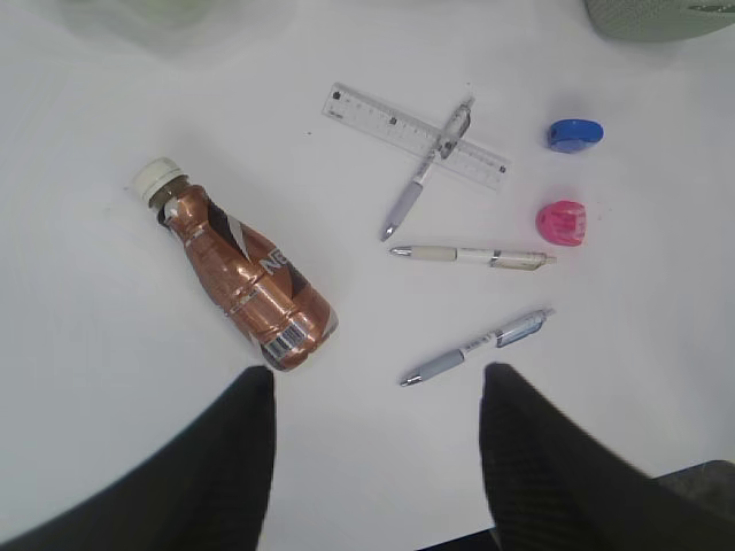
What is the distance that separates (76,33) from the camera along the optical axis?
1.334ft

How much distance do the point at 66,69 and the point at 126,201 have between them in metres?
0.102

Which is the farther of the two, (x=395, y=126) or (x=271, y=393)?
(x=395, y=126)

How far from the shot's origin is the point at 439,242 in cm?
46.5

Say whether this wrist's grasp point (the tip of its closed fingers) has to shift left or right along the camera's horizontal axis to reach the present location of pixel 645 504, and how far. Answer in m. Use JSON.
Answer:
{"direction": "right", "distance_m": 0.032}

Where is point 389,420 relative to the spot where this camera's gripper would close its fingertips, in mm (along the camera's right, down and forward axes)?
(14, 95, 317)

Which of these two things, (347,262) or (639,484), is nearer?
(639,484)

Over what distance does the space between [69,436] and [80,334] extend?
0.067 meters

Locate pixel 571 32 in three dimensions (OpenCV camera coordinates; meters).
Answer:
(0.186, -0.205, 0.522)

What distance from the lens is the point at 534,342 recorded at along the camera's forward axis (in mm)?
478

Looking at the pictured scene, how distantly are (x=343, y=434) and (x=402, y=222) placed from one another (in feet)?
0.563

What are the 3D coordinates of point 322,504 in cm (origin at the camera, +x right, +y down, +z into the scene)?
(-3.4, 18.2, 41.7)

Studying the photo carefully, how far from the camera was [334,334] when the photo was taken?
43.3 centimetres

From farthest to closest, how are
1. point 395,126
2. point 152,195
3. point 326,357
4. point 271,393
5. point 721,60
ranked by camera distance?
point 721,60, point 395,126, point 326,357, point 152,195, point 271,393

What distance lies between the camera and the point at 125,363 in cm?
39.3

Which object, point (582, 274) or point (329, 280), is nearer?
point (329, 280)

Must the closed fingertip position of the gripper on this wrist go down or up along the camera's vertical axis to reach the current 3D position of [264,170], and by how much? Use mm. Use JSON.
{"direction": "up", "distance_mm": 98}

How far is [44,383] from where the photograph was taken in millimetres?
378

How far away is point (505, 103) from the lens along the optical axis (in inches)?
19.52

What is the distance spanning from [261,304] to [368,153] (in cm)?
16.1

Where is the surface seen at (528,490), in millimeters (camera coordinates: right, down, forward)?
(25, 37, 90)

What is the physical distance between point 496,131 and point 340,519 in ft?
1.108

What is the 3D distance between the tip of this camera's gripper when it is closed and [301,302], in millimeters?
259

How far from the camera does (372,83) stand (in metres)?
0.464

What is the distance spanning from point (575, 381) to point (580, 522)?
448 mm

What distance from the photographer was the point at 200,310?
40.9 cm

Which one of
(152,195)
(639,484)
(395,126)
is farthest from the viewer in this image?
(395,126)
